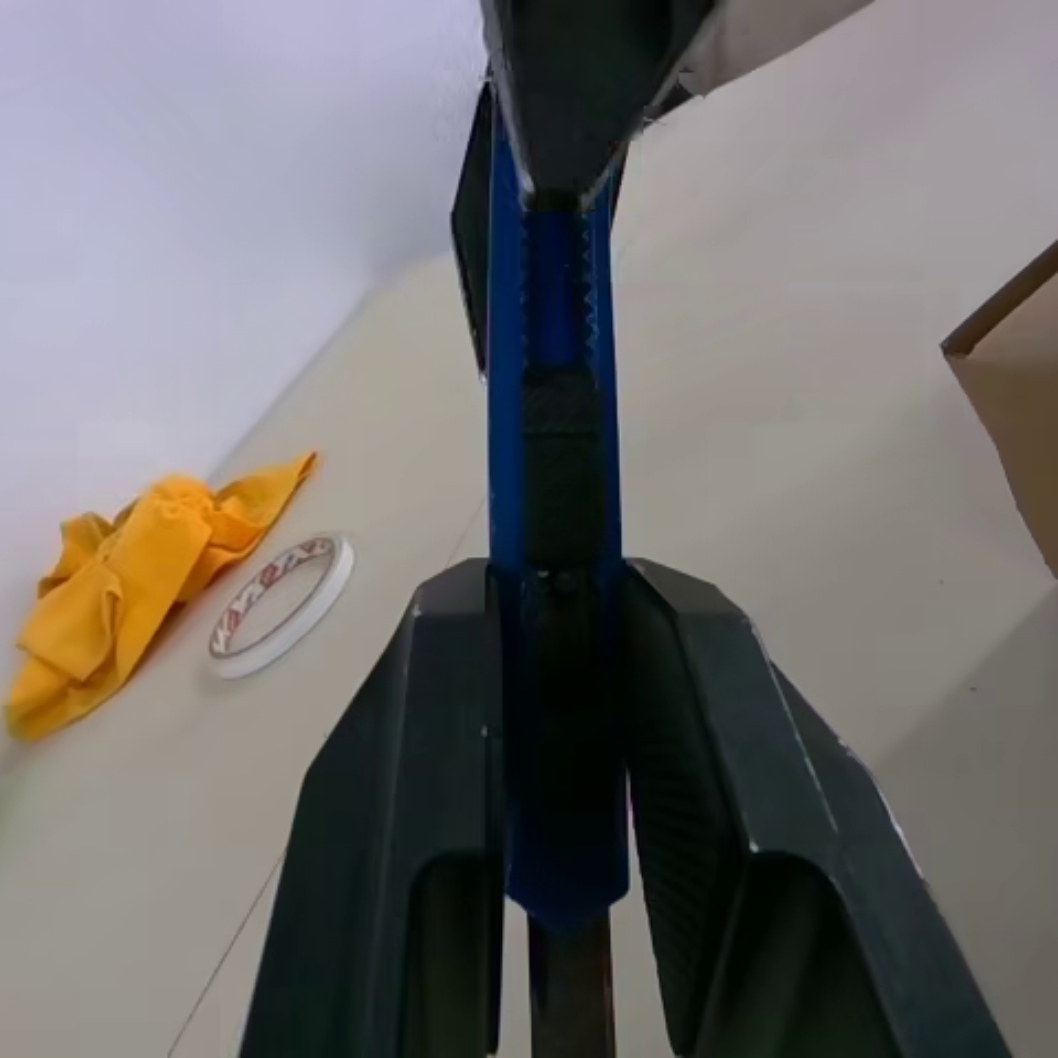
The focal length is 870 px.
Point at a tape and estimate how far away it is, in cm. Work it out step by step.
Pixel: (234, 662)
Opposite edges: (214, 670), (345, 539)
Size in pixels = sqrt((345 - 214)^2 + (670 - 539)^2) = 185 px
Actual size: about 9.5 cm
Distance from the camera = focal length * actual size / size in pixels = 870 * 9.5 / 185 = 44.7 cm
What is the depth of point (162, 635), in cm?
54.1
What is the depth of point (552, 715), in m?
0.09
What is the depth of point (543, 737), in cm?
8.5
